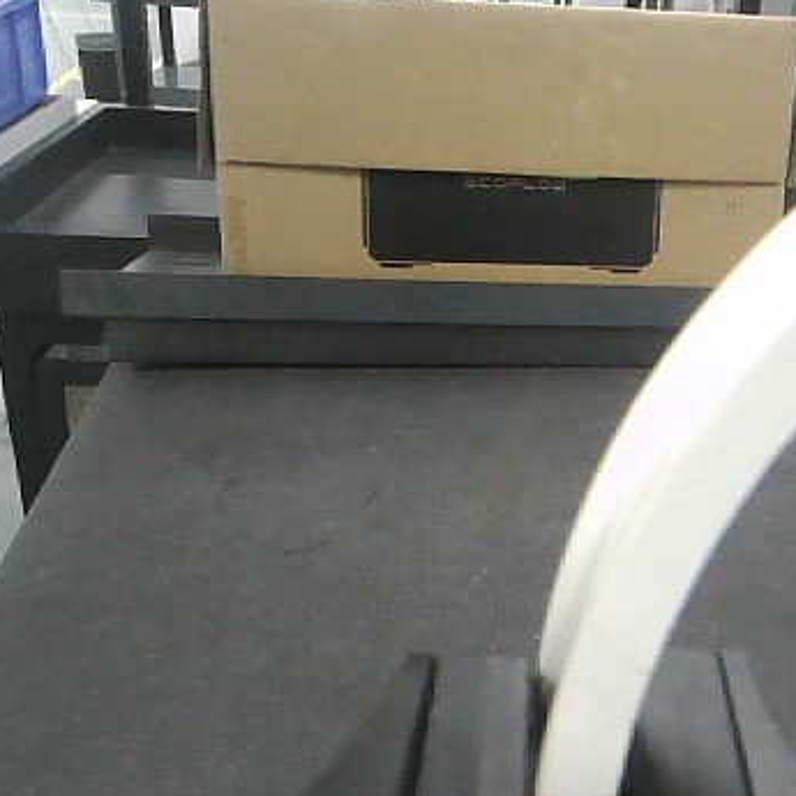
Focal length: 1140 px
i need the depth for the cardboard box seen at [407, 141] ~34.9 in
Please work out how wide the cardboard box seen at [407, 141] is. ~8.4 in
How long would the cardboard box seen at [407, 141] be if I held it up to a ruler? ~17.6 in
